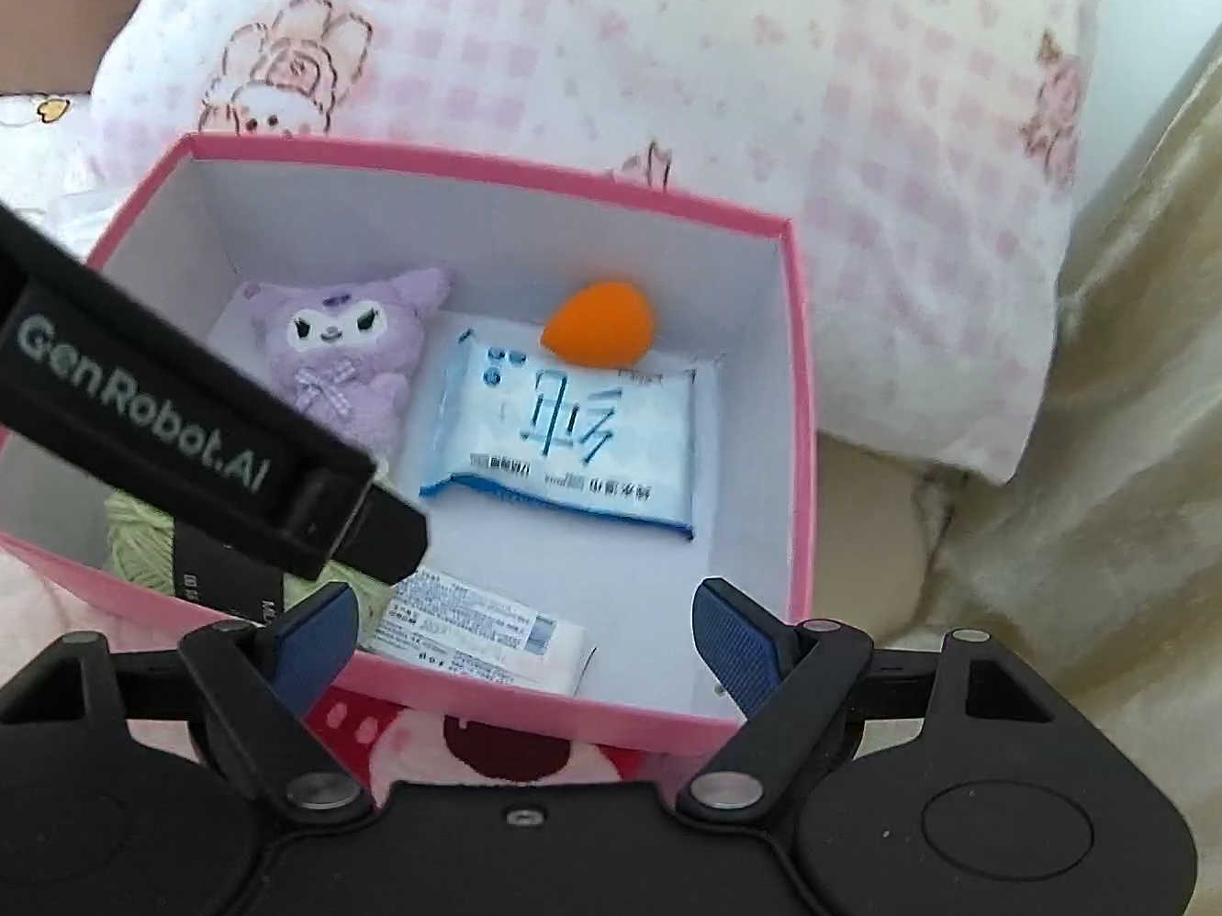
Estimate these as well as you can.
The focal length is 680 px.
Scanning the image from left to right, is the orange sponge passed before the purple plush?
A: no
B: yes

A

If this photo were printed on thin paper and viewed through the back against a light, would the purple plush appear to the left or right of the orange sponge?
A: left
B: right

B

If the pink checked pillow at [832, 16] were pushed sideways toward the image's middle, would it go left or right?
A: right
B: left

B

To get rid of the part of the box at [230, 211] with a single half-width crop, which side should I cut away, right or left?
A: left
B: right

A

